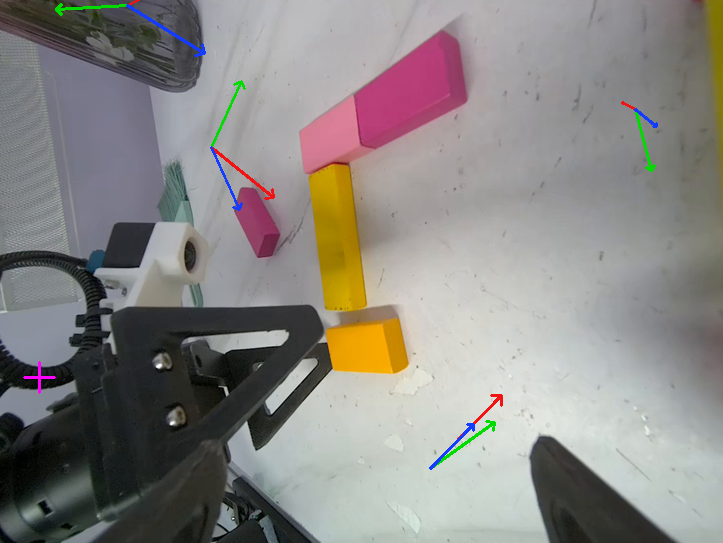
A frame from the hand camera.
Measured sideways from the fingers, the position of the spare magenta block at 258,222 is 10.7 centimetres to the left.
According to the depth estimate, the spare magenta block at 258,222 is 29.3 centimetres from the camera.
